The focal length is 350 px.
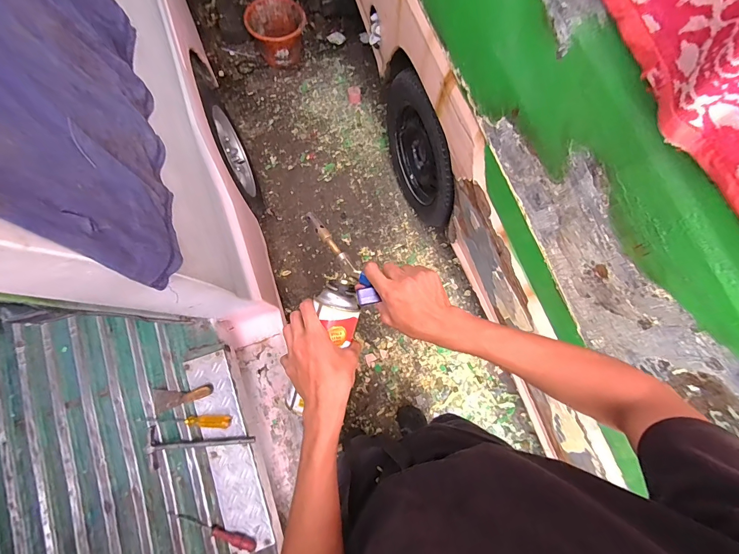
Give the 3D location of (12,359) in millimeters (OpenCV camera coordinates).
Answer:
(-899, 209, 895)

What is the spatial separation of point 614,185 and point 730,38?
0.214m

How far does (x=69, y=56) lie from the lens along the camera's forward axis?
439 mm

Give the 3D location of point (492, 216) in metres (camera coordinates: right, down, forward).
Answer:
(0.315, -0.156, 0.908)

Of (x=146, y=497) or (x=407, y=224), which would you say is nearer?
(x=146, y=497)

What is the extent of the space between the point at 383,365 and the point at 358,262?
43.6cm

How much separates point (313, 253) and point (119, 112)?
1.046 metres

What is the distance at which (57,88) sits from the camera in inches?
15.81

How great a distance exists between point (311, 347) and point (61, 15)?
52.8 cm

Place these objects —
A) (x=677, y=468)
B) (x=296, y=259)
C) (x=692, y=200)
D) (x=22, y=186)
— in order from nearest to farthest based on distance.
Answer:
(x=677, y=468)
(x=22, y=186)
(x=692, y=200)
(x=296, y=259)

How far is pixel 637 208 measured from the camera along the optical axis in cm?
52.3

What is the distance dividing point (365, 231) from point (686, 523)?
1374mm

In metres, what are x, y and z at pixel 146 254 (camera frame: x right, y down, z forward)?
(-0.284, -0.029, 0.453)

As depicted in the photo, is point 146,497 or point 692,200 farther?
point 146,497

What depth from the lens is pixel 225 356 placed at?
0.899 m

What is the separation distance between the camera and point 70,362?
0.893m

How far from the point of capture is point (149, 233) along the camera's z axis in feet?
1.534

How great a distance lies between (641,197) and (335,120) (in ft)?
4.756

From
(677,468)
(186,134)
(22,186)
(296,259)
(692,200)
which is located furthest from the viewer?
(296,259)

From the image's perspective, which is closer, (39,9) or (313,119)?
(39,9)

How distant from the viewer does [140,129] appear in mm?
524

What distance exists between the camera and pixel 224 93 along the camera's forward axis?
170.2 cm

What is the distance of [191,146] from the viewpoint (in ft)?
2.588
